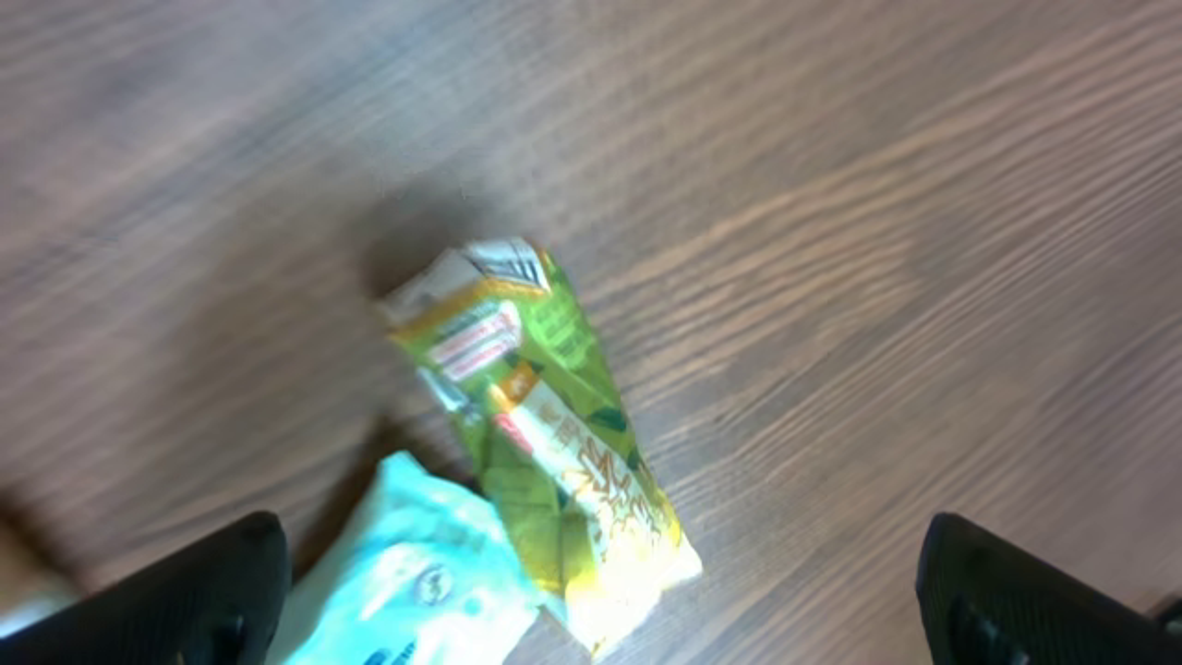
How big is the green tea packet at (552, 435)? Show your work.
Actual size ≈ 13.2 cm
Opposite edges: (446, 251), (651, 606)
Size in pixels = √((651 - 446)² + (606 - 251)²) = 410 px
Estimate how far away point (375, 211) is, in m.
0.19
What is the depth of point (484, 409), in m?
0.16
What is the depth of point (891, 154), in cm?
24.7
